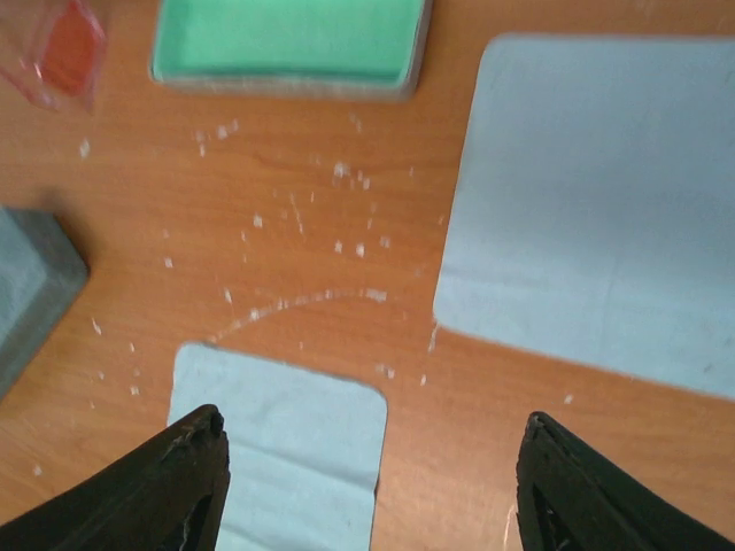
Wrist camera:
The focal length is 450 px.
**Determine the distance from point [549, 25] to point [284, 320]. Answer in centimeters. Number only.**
19.3

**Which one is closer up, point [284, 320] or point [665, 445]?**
point [665, 445]

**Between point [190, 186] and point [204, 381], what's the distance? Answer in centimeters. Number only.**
11.7

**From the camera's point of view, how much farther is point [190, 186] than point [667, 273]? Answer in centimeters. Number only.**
8.8

